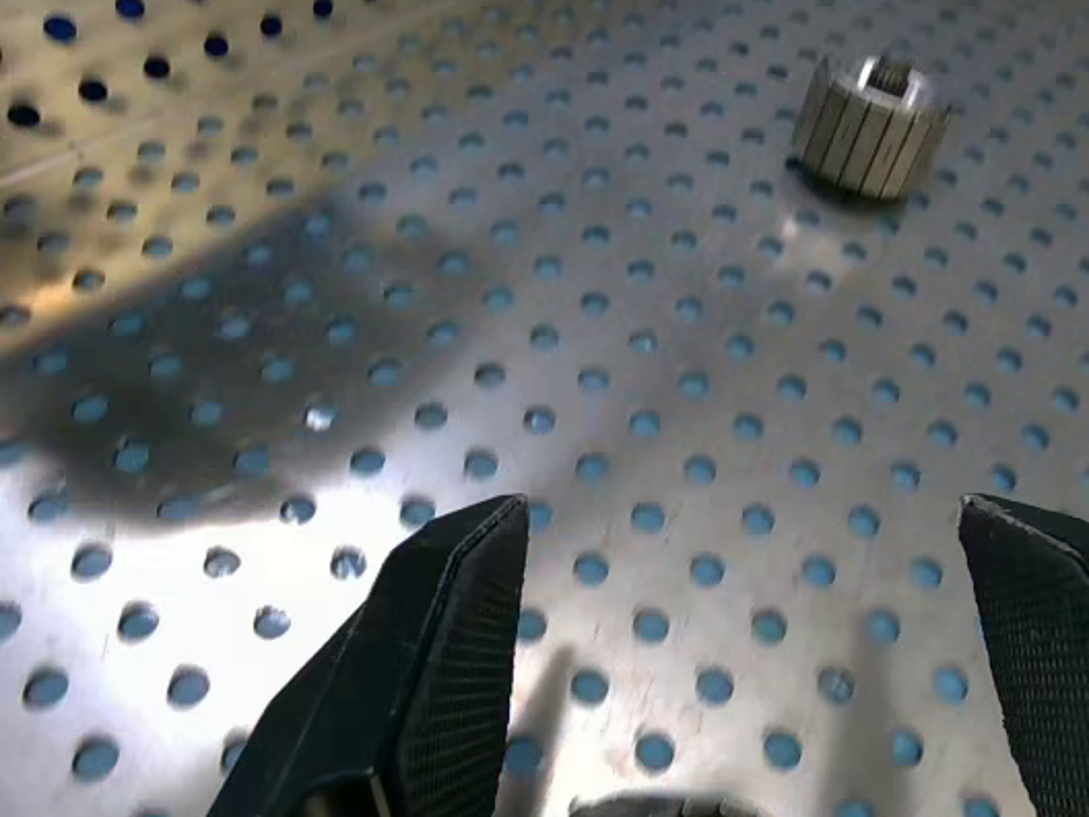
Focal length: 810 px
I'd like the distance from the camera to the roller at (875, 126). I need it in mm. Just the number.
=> 196
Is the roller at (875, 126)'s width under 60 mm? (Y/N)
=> Y.
